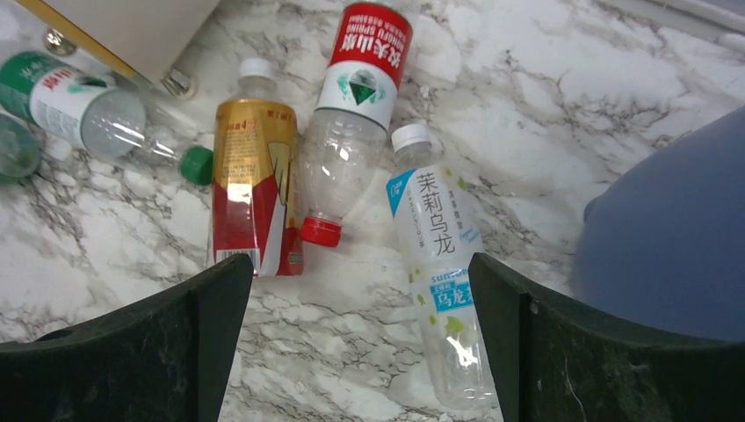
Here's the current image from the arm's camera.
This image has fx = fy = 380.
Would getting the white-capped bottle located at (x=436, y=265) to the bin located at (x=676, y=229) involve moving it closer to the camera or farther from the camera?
closer
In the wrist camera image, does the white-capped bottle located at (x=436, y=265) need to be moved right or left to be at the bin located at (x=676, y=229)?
right
